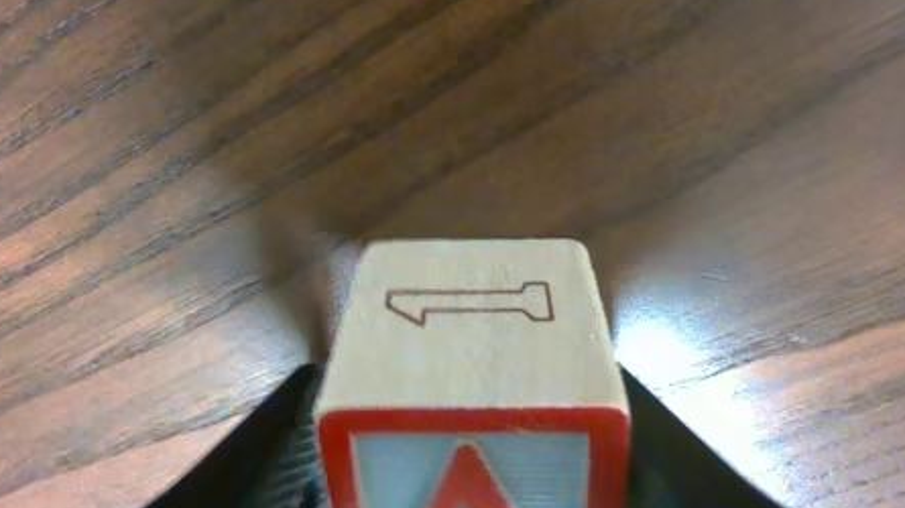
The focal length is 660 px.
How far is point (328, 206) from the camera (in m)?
0.087
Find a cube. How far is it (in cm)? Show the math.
Location: (472, 409)
Endpoints: (322, 390), (623, 390)
Size in the image = 623 - 322 = 301 px
Real size ≈ 3.0 cm
Depth = focal length · real size / size in the image = 660 · 3.0 / 301 = 6.6 cm
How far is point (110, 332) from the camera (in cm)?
9.7
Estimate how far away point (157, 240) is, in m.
0.090
